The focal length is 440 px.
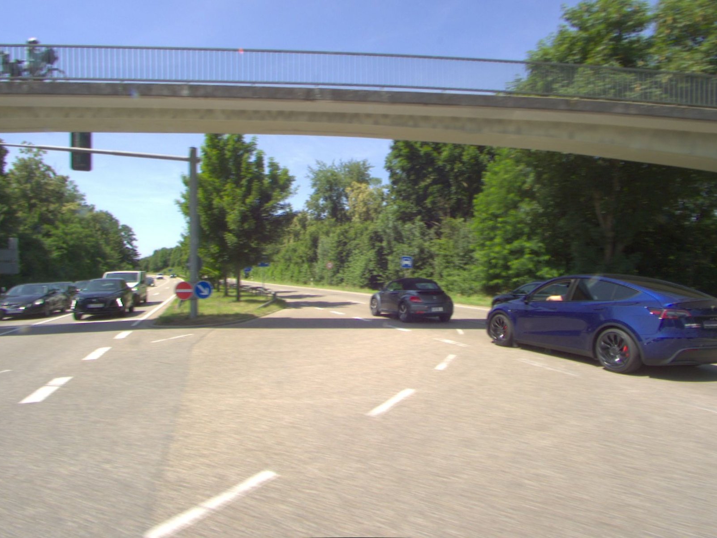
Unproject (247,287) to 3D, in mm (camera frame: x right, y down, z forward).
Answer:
(-9683, 1515, 38292)

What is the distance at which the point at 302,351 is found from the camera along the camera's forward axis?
8.79 m

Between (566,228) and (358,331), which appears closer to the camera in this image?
(358,331)

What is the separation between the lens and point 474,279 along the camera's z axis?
1118 inches

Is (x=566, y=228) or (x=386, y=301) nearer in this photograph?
(x=386, y=301)

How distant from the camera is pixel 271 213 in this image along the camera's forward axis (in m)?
21.8

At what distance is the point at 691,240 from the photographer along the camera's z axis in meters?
30.0

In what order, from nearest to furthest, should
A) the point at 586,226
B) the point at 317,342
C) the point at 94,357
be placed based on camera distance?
1. the point at 94,357
2. the point at 317,342
3. the point at 586,226

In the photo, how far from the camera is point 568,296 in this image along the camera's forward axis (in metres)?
8.98

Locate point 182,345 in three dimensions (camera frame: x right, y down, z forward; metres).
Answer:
(-3.78, 1.58, 9.38)

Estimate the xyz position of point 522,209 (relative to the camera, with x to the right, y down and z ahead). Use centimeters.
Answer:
(988, -346, 2661)

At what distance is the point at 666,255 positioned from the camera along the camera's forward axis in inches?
1151

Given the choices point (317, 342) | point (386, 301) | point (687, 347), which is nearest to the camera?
point (687, 347)

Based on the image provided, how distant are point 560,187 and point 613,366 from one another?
15483 mm

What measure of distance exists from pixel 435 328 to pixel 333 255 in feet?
125

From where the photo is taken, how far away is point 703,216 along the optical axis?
25.4 metres

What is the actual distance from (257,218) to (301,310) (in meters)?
5.55

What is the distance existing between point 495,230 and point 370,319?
13.5m

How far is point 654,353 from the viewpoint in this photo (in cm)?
671

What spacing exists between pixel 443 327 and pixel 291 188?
14088 millimetres

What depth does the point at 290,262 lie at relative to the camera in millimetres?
75554

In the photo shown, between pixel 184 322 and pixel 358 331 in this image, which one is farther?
pixel 184 322

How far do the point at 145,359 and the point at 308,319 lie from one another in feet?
26.7
